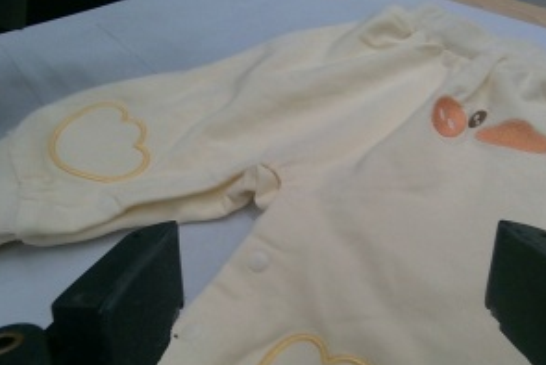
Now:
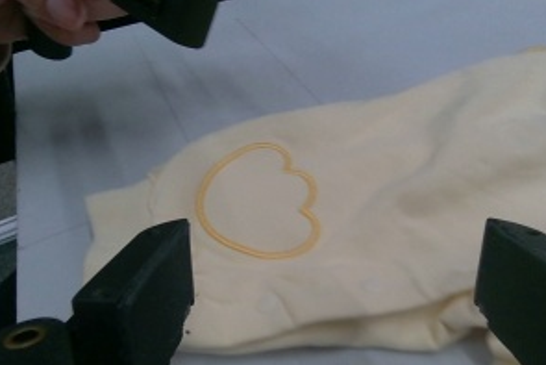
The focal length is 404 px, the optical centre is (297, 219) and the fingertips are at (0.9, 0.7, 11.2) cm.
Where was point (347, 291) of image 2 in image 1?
[162, 186]
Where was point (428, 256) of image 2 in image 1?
[224, 161]
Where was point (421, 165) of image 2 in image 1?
[224, 106]
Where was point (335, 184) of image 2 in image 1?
[162, 126]
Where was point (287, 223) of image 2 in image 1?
[124, 155]
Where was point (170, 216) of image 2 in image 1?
[28, 160]
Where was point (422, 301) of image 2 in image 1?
[214, 184]
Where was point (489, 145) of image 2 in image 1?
[271, 87]
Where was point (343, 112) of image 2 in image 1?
[170, 77]
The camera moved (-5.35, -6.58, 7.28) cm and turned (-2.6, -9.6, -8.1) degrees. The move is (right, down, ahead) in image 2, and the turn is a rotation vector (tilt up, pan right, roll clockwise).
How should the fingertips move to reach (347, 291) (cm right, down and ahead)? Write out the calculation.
In image 1: (162, 186)
Lens distortion: small
With the camera's turn undone = (162, 186) rotated by (2.6, 9.6, 8.1) degrees = (240, 156)
Parallax in y = 156 - 291 = -135 px
Pixels from centre = 156 - 219 = -63 px
Depth = (focal length * move down - pixels from centre * move ahead) / parallax = (404 * (-6.58) - (-63) * 7.28) / (-135) = (-2658.32 - (-458.64)) / (-135) = -2199.68 / (-135) = 16.3 cm
Right of the camera = (x - centre x) * depth / focal length = (347 - 297) * 16.3 / 404 = 2.0 cm
Down from the camera = (y - centre y) * depth / focal length = (291 - 219) * 16.3 / 404 = 2.9 cm
From the fingertips = (right, down, depth) - fingertips = (2.0, 2.9, 16.3) - (0.9, 0.7, 11.2) = (1.1, 2.2, 5.1) cm
Is that point where the fingertips would close? no
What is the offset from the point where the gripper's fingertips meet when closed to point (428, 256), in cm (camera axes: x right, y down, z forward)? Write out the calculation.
In image 1: (224, 161)
Lens distortion: small
With the camera's turn undone = (224, 161) rotated by (2.6, 9.6, 8.1) degrees = (302, 138)
Parallax in x = 302 - 428 = -126 px
Pixels from centre = 302 - 297 = 5 px
Depth = (focal length * move right - pixels from centre * move ahead) / parallax = (404 * (-5.35) - 5 * 7.28) / (-126) = (-2161.4 - 36.4) / (-126) = -2197.8 / (-126) = 17.4 cm
Right of the camera = (x - centre x) * depth / focal length = (428 - 297) * 17.4 / 404 = 5.6 cm
Down from the camera = (y - centre y) * depth / focal length = (256 - 219) * 17.4 / 404 = 1.6 cm
From the fingertips = (right, down, depth) - fingertips = (5.6, 1.6, 17.4) - (0.9, 0.7, 11.2) = (4.7, 0.9, 6.2) cm
Is that point where the fingertips would close? no
